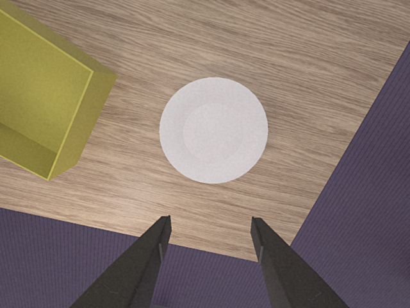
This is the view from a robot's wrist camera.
Looking through the camera, the bin @ (46, 95) is about 40.3 cm away.
Pixel (293, 91) is at a depth of 39.4 cm.
From the viewpoint of this photo, the plate @ (213, 130) is 42.4 cm away.
Taking depth into account, the plate @ (213, 130) and the bin @ (46, 95) are 39.4 cm apart.
The z-distance from the camera to pixel (310, 140) is 43.2 cm.
Of pixel (344, 227) and pixel (383, 14), the one farther from the camera is pixel (344, 227).
